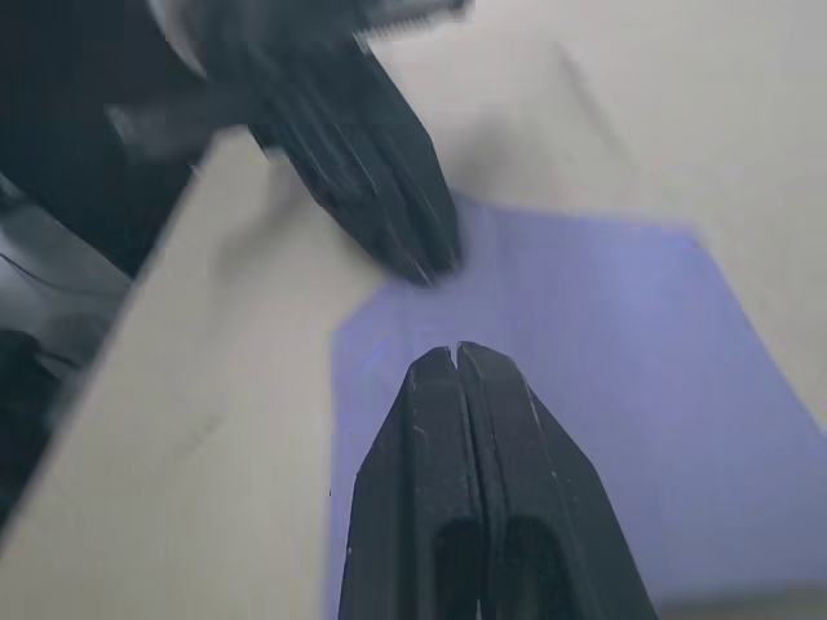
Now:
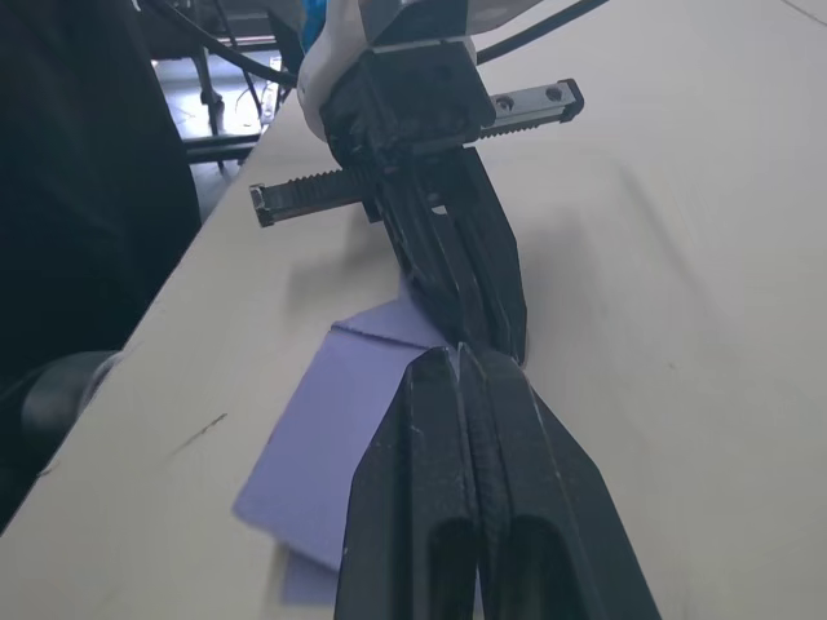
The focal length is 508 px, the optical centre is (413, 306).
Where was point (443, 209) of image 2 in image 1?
moved
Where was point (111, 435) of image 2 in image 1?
[89, 437]
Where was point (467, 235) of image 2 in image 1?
moved
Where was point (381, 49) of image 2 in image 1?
out of view
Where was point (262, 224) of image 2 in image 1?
moved
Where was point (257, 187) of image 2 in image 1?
moved
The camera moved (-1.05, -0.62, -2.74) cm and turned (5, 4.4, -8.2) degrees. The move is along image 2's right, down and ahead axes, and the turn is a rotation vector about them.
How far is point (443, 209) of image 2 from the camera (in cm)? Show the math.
In image 1: it moved, so can't triangulate
Depth ≈ 16.0 cm
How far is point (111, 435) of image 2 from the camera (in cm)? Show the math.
In image 1: (89, 437)
Lens distortion: small
Corrected for the turn = (89, 437) rotated by (-5, -4.4, 8.2) degrees = (2, 439)
Parallax in x = 2 - 111 = -109 px
Pixels from centre = 2 - 413 = -411 px
Depth = (focal length × move right - pixels from centre × move ahead) / parallax = (508 × (-1.05) - (-411) × (-2.74)) / (-109) = (-533.4 - 1126.14) / (-109) = -1659.54 / (-109) = 15.2 cm
